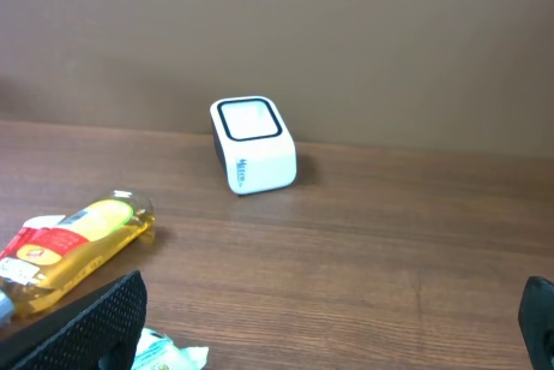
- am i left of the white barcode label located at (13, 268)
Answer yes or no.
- No.
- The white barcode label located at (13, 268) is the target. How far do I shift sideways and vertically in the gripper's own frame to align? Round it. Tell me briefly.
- Move 24 cm to the left and 13 cm down.
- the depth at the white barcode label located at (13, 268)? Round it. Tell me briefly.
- Roughly 29 cm.
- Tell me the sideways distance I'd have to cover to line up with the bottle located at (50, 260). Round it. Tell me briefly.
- Something like 22 cm to the left.
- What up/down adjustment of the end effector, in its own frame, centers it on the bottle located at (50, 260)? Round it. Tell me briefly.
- Move 13 cm down.
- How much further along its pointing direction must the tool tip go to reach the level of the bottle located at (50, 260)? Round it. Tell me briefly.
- Approximately 17 cm.
